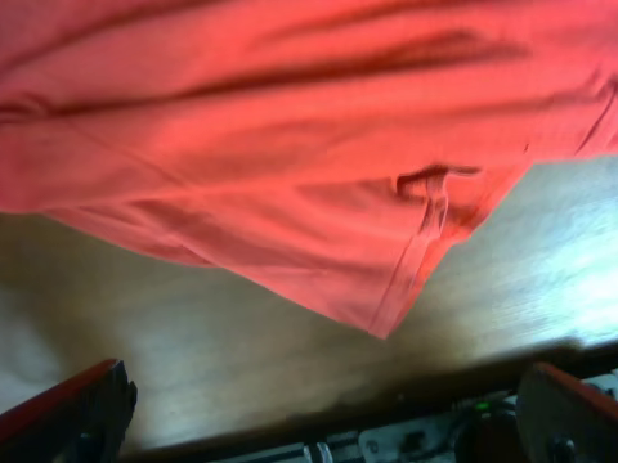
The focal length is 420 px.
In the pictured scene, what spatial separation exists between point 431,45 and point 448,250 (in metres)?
0.146

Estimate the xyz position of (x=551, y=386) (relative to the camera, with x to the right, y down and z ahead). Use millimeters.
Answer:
(48, 31, 81)

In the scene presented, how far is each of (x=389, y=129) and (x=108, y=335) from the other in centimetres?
29.0

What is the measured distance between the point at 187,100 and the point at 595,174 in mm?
294

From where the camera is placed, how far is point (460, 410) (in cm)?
31.8

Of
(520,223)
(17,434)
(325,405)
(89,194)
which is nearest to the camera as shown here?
(17,434)

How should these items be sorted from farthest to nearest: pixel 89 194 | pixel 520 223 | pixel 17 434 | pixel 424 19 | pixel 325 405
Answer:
pixel 325 405 > pixel 89 194 > pixel 520 223 > pixel 424 19 > pixel 17 434

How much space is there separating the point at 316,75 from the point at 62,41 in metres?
0.189

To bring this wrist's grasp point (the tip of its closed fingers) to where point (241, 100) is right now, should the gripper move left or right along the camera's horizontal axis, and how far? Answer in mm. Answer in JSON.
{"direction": "left", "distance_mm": 49}

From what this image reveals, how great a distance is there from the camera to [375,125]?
0.970 feet

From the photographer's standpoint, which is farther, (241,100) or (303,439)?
(303,439)

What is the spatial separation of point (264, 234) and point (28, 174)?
7.48 inches

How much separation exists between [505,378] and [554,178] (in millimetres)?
165

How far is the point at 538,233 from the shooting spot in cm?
30.3

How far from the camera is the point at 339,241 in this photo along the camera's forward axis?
32.1 centimetres

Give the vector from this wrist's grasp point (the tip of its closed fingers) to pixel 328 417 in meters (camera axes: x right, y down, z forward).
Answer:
(0.014, 0.126, 0.265)

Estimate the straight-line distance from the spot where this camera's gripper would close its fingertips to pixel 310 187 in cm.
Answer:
22.8

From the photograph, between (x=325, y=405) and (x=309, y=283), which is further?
(x=325, y=405)

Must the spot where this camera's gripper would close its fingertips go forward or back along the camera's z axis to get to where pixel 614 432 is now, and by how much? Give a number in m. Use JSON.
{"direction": "back", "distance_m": 0.031}

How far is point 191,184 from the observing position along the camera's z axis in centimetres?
31.4

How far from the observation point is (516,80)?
0.278 meters

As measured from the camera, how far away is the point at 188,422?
0.378m

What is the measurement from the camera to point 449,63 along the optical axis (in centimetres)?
28.0

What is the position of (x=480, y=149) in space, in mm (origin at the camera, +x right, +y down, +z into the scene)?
(121, -57, 289)

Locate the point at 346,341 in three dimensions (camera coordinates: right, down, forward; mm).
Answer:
(31, 90, 341)

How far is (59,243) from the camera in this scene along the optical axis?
1.148 feet

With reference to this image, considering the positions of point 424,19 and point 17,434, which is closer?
point 17,434
